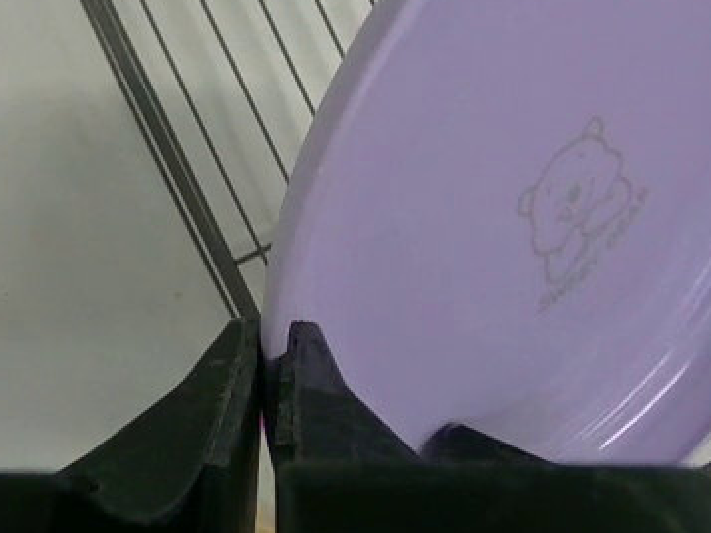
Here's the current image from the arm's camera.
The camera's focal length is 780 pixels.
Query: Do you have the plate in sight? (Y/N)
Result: Y
